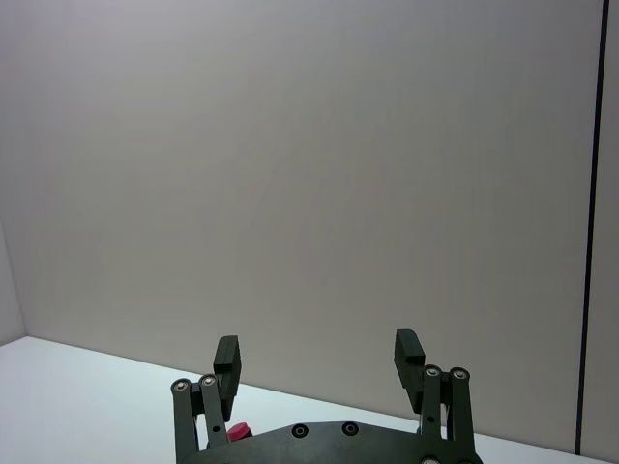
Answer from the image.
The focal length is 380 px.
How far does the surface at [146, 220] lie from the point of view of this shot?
It's about 22.6 in away.

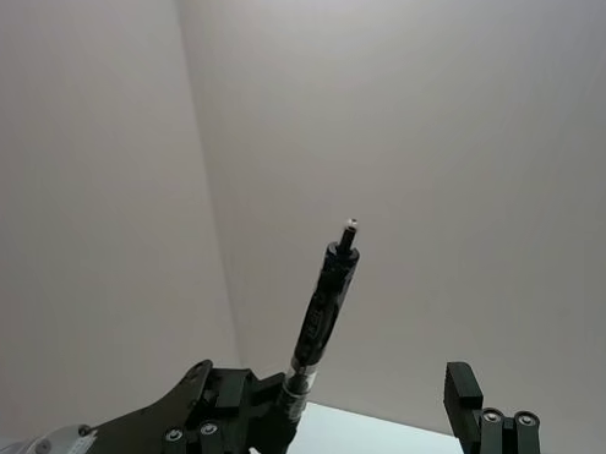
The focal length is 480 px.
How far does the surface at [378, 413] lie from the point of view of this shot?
It's about 28.1 in away.

